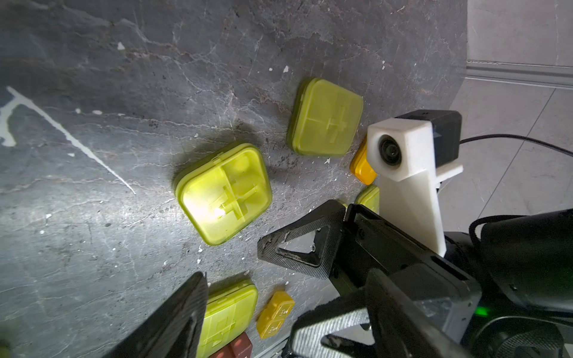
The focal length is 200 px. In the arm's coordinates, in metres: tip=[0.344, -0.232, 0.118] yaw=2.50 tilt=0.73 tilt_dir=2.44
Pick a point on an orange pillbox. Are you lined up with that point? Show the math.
Orange pillbox: at (361, 167)
Spot straight below the gripper: (211, 200)
Gap right in the image ≈ 0.227 m
Gap up in the image ≈ -0.054 m, after correcting for the viewing angle (in raw pixels, the point is above the landing spot)
Image right, in the arm's axes = (cos(yaw), sin(yaw)) = (cos(2.50), sin(2.50)) = (-0.801, 0.598)
Image up, in the arm's axes = (-sin(yaw), cos(yaw)) = (-0.598, -0.801)
Move = gap right * image right + gap up * image up = 0.227 * (-0.801, 0.598) + (-0.054) * (-0.598, -0.801) = (-0.150, 0.179) m
Target = tip + move = (0.344, -0.232) + (-0.150, 0.179) = (0.194, -0.053) m
Length of the move = sqrt((-0.150)^2 + 0.179^2) = 0.234 m
Lined up (within 0.02 m)? 0.234 >= 0.02, so no
